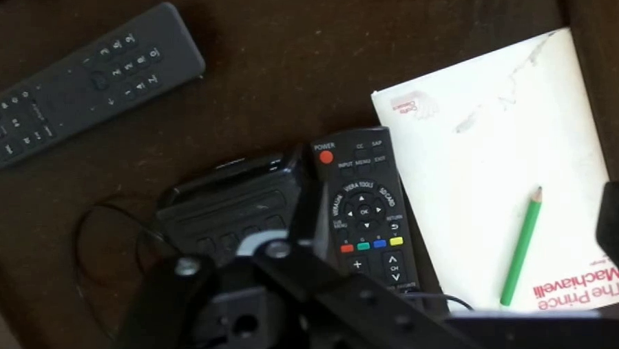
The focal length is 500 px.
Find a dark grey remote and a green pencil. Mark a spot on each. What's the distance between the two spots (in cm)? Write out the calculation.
Dark grey remote: at (86, 87), depth ≈ 30.9 cm
Green pencil: at (522, 246), depth ≈ 32.8 cm
Difference across the image ≈ 29.0 cm
Depth difference = 32.8 - 30.9 = 1.9 cm
Distance = √(difference across the image² + depth difference²) = √(29.0² + 1.9²) = 29.1 cm
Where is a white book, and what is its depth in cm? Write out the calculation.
Location: (486, 136)
Opposite edges: (416, 219), (605, 161)
Span in pixels = √((605 - 416)² + (219 - 161)²) = 198 px
Actual span ≈ 12.3 cm
Distance = focal length · actual span / span in pixels = 500 · 12.3 / 198 = 31.1 cm
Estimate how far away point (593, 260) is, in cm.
32.9
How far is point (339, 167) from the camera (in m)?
0.308
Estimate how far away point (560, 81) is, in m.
0.305
